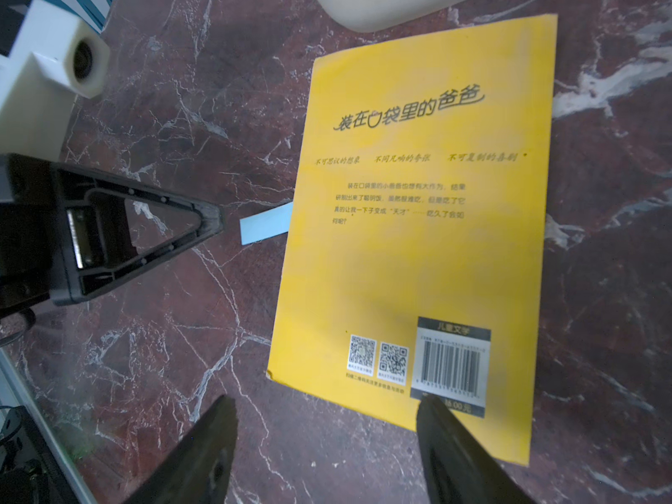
Along the camera's viewing axis, the surface at (240, 208) is 24 cm out.
Along the camera's viewing axis, the surface at (484, 309) is 14 cm out.
Along the camera's viewing axis, the surface at (14, 262) is 12 cm out.
Along the camera's viewing axis, the surface at (51, 72) is 13 cm out.
Along the camera's viewing axis, the surface at (82, 357) is 29 cm out.
Along the camera's viewing axis, the surface at (321, 455) is 18 cm out.
In this image, the depth of the surface at (184, 30) is roughly 30 cm.
